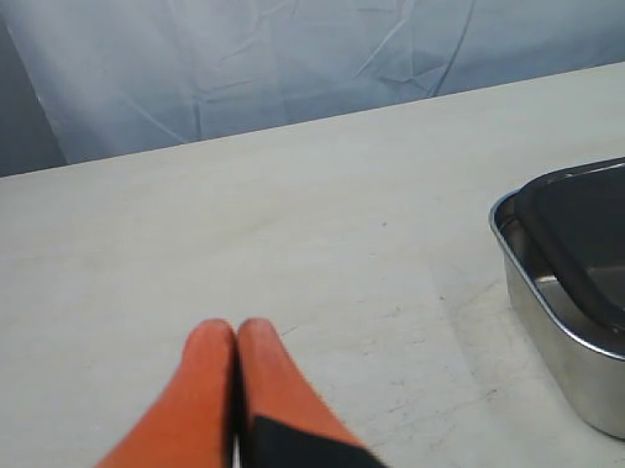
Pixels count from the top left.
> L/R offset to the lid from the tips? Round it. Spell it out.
Twenty-one centimetres to the right
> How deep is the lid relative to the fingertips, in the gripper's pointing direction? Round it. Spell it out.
Twenty-five centimetres
